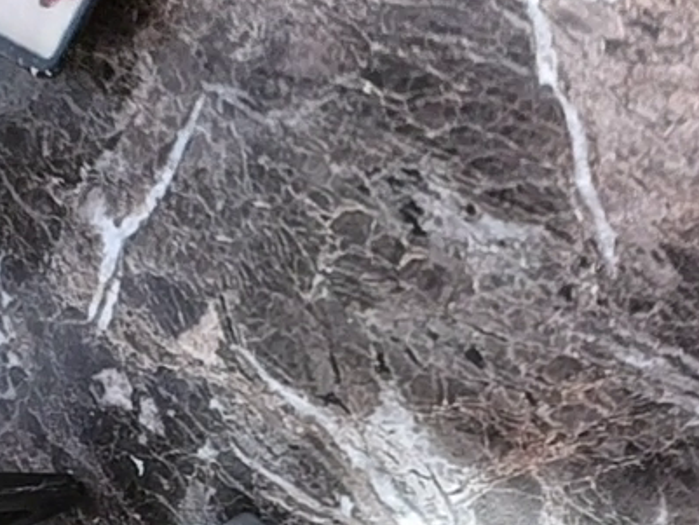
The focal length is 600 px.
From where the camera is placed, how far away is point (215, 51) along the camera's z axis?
14.7cm

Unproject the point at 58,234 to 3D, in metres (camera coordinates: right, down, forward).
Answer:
(-0.088, -0.010, 0.166)

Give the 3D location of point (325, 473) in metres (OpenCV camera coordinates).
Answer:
(-0.006, 0.049, 0.134)

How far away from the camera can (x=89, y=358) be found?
0.529 feet

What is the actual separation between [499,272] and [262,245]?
0.183 ft

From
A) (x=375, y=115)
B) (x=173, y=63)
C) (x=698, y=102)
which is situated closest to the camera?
(x=698, y=102)

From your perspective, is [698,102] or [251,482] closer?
[698,102]

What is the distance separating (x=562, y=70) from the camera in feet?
0.384

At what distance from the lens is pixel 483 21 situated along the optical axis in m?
0.123

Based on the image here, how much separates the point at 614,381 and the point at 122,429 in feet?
0.424

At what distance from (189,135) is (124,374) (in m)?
0.067

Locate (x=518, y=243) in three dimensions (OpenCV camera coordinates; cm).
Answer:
(3.5, -0.4, 12.0)

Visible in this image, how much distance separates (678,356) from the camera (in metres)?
0.107

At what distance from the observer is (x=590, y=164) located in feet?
0.377

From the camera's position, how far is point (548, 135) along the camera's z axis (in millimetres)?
118

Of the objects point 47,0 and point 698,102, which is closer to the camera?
point 698,102

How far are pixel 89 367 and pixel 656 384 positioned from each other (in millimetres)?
148

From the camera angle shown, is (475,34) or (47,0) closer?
(475,34)

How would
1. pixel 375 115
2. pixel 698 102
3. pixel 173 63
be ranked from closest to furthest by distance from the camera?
1. pixel 698 102
2. pixel 375 115
3. pixel 173 63

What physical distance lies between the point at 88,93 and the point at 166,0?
0.036 metres

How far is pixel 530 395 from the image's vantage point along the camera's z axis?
0.388 ft

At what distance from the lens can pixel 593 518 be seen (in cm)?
11.2

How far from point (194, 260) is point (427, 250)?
0.060 metres
